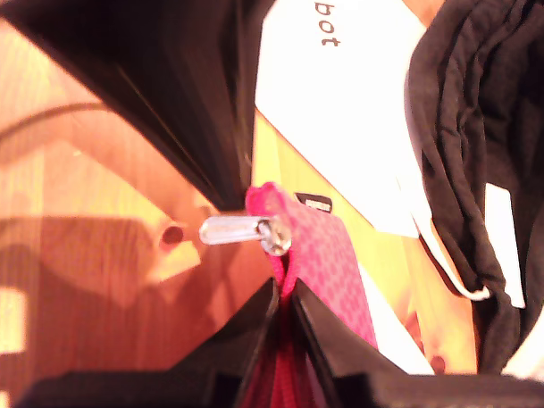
**Point (196, 344) further away than point (235, 93)? Write 1 for yes and 0 for no.**
1

**Could you estimate how far point (10, 38) is from the camera in inches?**
approximately 9.2 inches

**Is the separation between point (305, 112) and the camera under 24 inches? Write 1 for yes and 0 for no.**
1

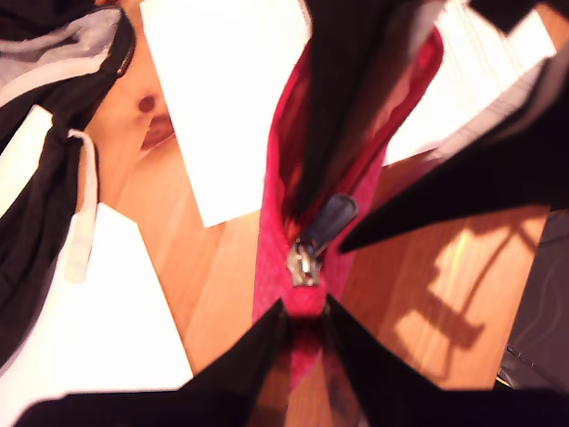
**Point (511, 112) further away than point (67, 241)? Write 1 for yes and 0 for no.**
0

**Could you estimate how far point (28, 372) is from the camera in inches?**
approximately 13.6 inches

**Is the separation between point (64, 74) and the camera under 6.3 inches? Write 1 for yes and 0 for no.**
0

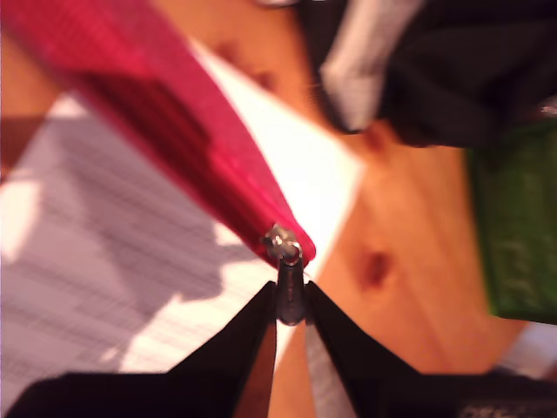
**Point (184, 362) further away than point (447, 325)? Write 1 for yes and 0 for no.**
0

**Could you estimate how far point (341, 70) is from the camera in inches?**
approximately 12.1 inches

**Is the separation between point (70, 298) and the camera under 7 inches? Write 1 for yes and 0 for no.**
0

